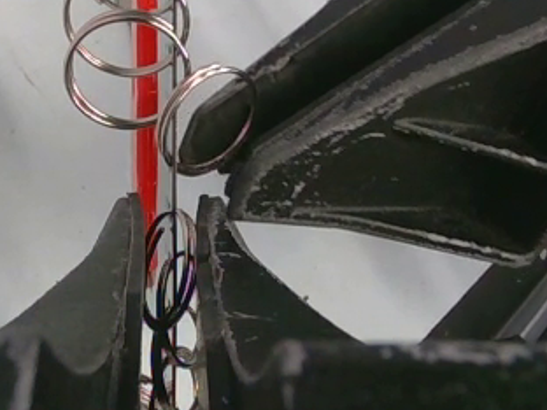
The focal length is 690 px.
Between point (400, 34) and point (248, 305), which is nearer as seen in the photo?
point (248, 305)

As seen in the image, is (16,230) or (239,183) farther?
(16,230)

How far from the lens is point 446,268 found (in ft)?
1.436

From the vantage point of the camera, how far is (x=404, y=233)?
0.158m

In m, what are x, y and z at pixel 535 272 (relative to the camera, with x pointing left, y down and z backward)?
(-0.179, 0.045, -0.507)

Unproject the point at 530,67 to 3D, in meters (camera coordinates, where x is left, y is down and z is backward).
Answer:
(-0.055, -0.030, -0.155)

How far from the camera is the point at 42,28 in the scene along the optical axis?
0.324 meters

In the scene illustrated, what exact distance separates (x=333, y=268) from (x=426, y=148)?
0.236 m

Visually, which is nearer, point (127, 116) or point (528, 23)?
point (528, 23)

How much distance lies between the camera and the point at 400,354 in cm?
3.5

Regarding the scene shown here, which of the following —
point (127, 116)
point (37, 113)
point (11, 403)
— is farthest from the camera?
point (127, 116)

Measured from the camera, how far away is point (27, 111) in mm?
306

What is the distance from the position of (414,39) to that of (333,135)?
0.027 m

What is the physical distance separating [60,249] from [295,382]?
10.95 inches

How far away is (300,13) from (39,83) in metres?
0.190

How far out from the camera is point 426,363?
0.035 metres

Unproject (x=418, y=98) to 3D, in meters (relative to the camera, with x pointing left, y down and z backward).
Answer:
(-0.029, -0.022, -0.142)

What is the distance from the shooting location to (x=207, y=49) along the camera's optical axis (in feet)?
1.252

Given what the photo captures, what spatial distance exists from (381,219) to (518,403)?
12.1 cm

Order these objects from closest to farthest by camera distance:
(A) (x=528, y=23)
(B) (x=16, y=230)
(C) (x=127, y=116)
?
(A) (x=528, y=23), (B) (x=16, y=230), (C) (x=127, y=116)

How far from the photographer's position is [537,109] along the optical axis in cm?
16.4

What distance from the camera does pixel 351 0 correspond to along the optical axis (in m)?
0.147
